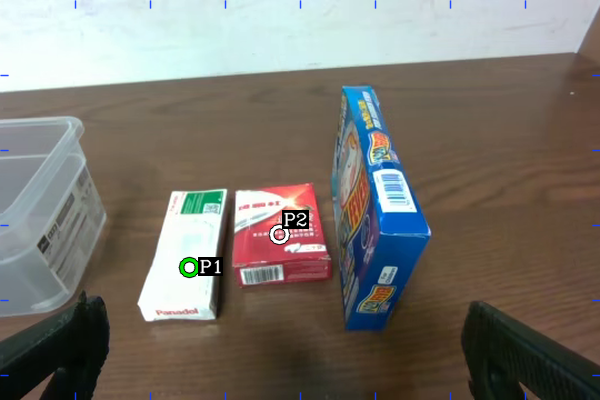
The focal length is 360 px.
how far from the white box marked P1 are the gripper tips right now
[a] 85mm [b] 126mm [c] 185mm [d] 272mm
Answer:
c
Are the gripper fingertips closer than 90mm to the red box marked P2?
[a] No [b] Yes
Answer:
a
